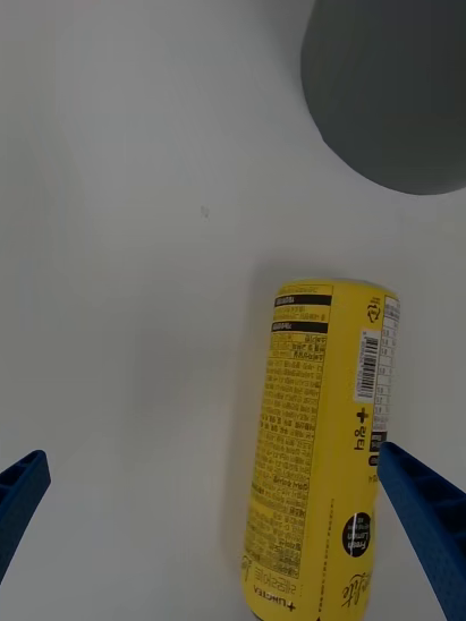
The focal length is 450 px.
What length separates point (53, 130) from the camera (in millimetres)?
259

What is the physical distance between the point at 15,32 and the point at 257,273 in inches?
7.92

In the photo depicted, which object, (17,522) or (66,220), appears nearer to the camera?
(17,522)

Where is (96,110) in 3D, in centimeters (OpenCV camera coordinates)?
(-8.0, -11.8, 26.5)

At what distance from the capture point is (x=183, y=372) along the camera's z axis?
0.819 feet

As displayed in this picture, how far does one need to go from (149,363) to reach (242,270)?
77mm

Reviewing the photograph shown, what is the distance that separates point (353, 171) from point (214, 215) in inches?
3.72

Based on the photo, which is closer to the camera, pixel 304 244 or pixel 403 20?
pixel 403 20

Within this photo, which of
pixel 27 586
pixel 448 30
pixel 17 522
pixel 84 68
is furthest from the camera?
pixel 84 68

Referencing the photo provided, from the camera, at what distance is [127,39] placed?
275mm

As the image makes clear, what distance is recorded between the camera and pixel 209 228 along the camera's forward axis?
266mm

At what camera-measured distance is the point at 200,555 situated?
23.7cm

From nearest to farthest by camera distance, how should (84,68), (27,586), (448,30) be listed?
1. (448,30)
2. (27,586)
3. (84,68)

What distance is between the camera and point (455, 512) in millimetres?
104

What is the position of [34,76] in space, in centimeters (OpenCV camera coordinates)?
(-11.6, -13.7, 26.2)

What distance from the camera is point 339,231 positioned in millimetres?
280

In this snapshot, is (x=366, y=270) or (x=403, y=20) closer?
(x=403, y=20)

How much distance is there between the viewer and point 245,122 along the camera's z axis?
0.921 feet

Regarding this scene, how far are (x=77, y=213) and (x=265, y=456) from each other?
16.9cm

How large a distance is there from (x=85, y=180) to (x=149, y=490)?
17.9cm

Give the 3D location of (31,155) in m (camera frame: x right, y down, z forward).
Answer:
(-0.116, -0.088, 0.254)

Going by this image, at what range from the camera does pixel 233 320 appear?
25.9 cm

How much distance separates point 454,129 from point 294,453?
6.72 inches
